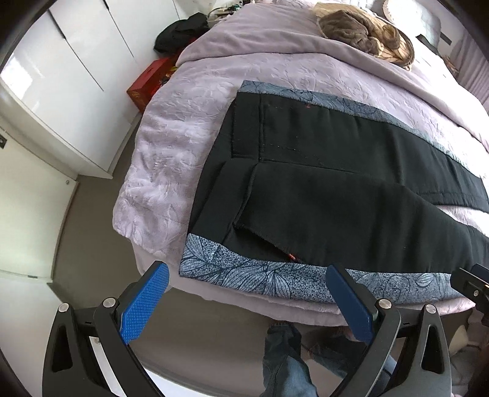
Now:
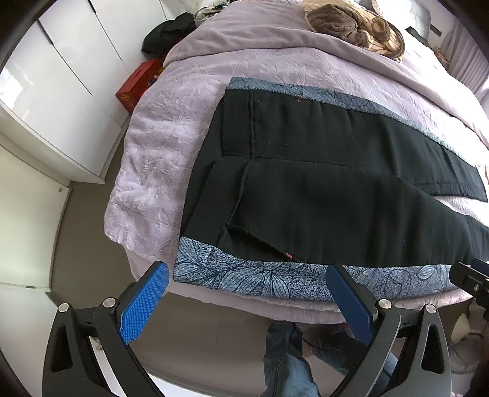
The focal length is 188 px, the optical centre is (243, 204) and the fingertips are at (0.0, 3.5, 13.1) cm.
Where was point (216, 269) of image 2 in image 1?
[221, 266]
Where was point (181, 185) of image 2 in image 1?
[191, 184]
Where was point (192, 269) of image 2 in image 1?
[198, 265]
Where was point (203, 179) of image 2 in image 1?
[213, 178]
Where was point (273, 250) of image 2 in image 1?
[277, 250]
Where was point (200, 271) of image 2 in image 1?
[205, 267]
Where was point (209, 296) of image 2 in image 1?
[212, 293]
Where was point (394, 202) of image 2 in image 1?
[397, 209]
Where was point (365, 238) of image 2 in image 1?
[366, 242]
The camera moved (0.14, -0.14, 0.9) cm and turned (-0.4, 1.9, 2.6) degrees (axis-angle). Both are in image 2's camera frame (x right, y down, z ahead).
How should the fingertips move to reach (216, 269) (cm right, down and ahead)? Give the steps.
Match in image 1: (221, 266)
Lens distortion: small
With the camera's turn undone = (221, 266) rotated by (0.4, -1.9, -2.6) degrees = (218, 266)
Disparity in y = 266 - 269 = -3 px, too small to triangulate
Estimated depth ≈ 21.4 cm
Right of the camera ≈ -3.3 cm
Down from the camera ≈ 7.8 cm
From the fingertips = (right, down, depth) - fingertips = (-3.3, 7.8, 21.4) - (0.0, 3.5, 13.1) = (-3.3, 4.3, 8.3) cm
Would closing now pinch that exact spot? no
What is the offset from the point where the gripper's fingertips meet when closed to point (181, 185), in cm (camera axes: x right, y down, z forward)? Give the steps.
Match in image 1: (191, 184)
Lens distortion: small
With the camera's turn undone = (191, 184) rotated by (0.4, -1.9, -2.6) degrees = (183, 185)
Disparity in x = 183 - 181 = 2 px, too small to triangulate
Estimated depth ≈ 26.5 cm
Right of the camera ≈ -9.2 cm
Down from the camera ≈ -2.8 cm
From the fingertips = (right, down, depth) - fingertips = (-9.2, -2.8, 26.5) - (0.0, 3.5, 13.1) = (-9.2, -6.3, 13.4) cm
Would closing now pinch that exact spot? no
